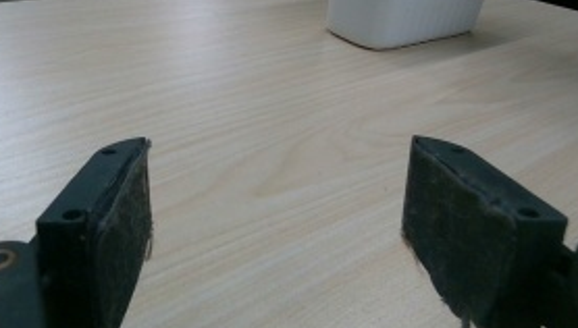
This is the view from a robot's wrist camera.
Find the real distance, not the image one, between point <188, 52> and point <156, 285>. Measure in millimeters. No need to be exact. Say it as you would aloud.
=> two hundred seventeen millimetres
farther from camera: point <17, 148> or point <156, 285>?
=> point <17, 148>
Compute the depth of point <441, 73> in camera coordinates. Measure in millimeters. No need to be exact. Say it as you would aloud.
=> three hundred forty-seven millimetres
Which is at a greater distance from the camera, point <535, 208> or point <429, 194>?
=> point <429, 194>
How far back from the lens is point <188, 52> (millimeters)? No need to be exact. Say it as you would aloud.
=> three hundred thirty millimetres
Depth estimate for point <25, 30>, please. Measure in millimeters. No need to be exact. Say it as you would aloud.
=> three hundred thirty-three millimetres
Straight-line distance, point <535, 208> to point <429, 194> (millimeters)? No need to be exact. Say it as you would aloud.
=> twenty-three millimetres
How far is it from point <441, 73> over to point <17, 148> (millimeters)? No need to be exact. Say it as you would aloud.
=> two hundred eighty-nine millimetres
